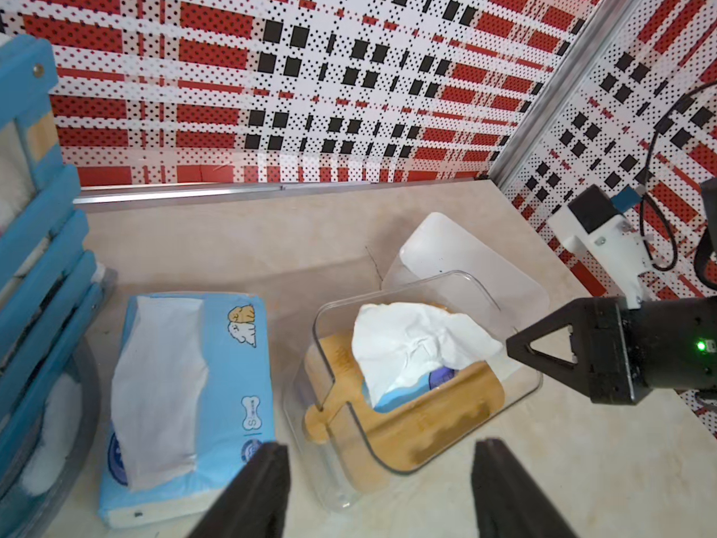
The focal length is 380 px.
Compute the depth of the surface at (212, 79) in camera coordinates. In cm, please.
41.8 cm
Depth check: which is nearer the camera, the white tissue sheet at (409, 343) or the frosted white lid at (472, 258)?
the white tissue sheet
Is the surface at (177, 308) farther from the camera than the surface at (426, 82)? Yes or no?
no
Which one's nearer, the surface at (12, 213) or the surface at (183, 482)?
the surface at (12, 213)
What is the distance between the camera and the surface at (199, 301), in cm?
31.3 cm
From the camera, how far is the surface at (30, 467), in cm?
26.0 cm
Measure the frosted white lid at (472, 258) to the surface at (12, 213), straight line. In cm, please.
44.6 cm
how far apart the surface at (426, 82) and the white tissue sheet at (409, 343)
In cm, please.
40.2 cm
